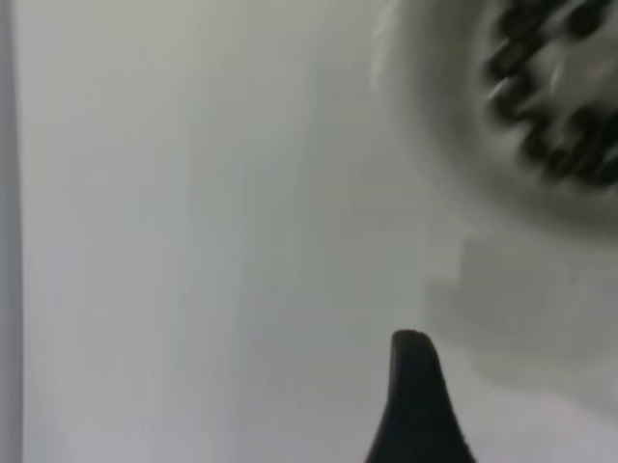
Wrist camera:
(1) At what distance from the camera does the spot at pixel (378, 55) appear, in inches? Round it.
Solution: 9 in
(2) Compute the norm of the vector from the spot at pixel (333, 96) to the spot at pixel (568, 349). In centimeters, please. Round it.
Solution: 13 cm
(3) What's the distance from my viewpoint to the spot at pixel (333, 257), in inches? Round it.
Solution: 10 in
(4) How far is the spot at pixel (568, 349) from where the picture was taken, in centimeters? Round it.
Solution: 21 cm
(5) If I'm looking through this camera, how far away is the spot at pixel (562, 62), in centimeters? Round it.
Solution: 19 cm
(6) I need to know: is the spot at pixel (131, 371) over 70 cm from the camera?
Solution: no
